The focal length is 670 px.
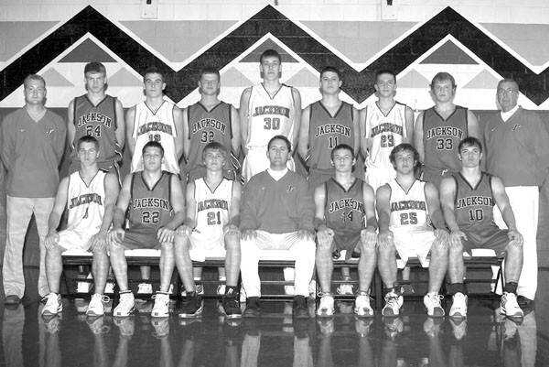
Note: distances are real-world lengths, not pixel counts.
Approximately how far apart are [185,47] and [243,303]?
9.16 feet

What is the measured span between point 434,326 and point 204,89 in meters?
2.54

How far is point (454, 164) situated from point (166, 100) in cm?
226

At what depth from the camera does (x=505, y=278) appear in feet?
13.9

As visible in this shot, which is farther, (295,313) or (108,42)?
(108,42)

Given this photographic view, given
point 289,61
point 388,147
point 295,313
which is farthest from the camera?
point 289,61

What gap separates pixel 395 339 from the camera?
3418 millimetres

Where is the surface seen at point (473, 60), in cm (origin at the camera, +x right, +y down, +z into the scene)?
(188, -116, 629)

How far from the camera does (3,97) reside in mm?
6305

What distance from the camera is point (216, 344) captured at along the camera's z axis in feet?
10.9

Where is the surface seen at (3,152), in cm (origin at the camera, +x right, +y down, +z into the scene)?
(-201, -23, 495)

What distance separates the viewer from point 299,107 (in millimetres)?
5160

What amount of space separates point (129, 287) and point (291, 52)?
8.65ft

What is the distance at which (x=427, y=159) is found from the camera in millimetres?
4992

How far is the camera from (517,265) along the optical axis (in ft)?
13.7

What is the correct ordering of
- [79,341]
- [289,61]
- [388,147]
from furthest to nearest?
1. [289,61]
2. [388,147]
3. [79,341]

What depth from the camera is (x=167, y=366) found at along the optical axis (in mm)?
2896

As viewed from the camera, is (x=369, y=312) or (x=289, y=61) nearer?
(x=369, y=312)

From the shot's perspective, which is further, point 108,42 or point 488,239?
point 108,42

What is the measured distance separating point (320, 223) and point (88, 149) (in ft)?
5.46

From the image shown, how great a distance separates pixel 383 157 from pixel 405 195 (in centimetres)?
52

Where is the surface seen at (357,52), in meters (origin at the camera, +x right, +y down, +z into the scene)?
(0.79, -1.24, 6.31)

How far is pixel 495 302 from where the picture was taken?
15.0 feet
